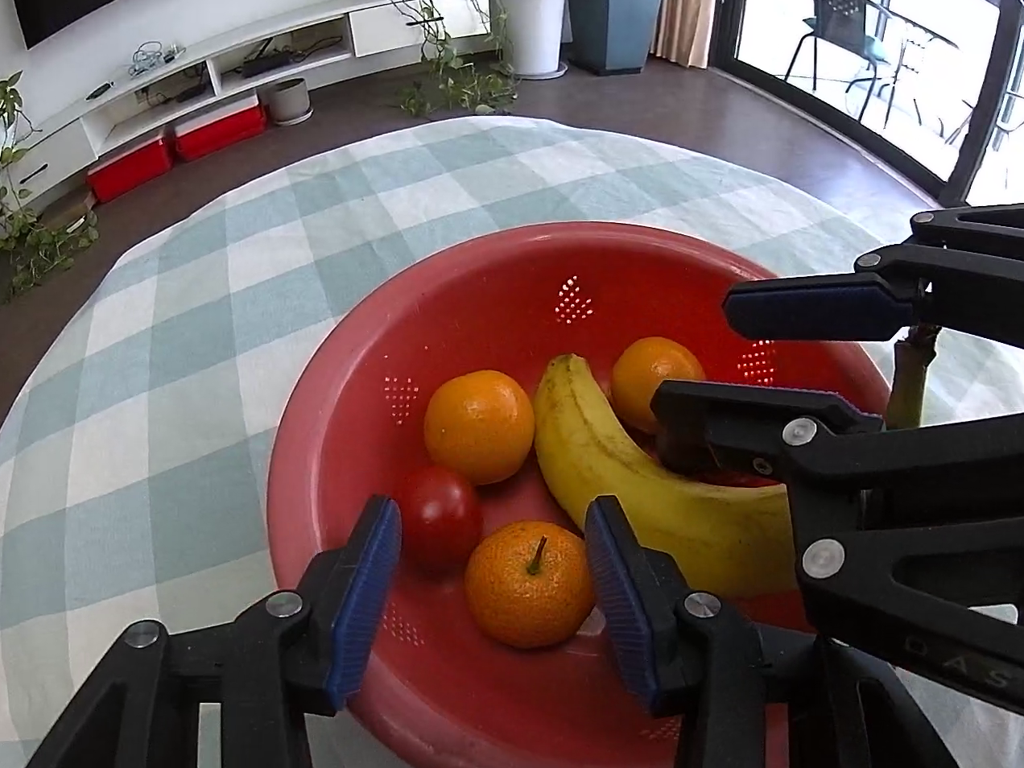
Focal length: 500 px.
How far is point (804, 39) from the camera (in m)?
1.636
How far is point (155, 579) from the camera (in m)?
0.151
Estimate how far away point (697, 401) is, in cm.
11.3
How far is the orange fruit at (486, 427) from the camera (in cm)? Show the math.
Real span ~ 3.6 cm
Edges: (432, 397), (529, 451)
Apparent span = sqrt((529 - 432)**2 + (451 - 397)**2) = 111 px
Depth = focal length * real span / apparent span = 500 * 3.6 / 111 = 16.2 cm
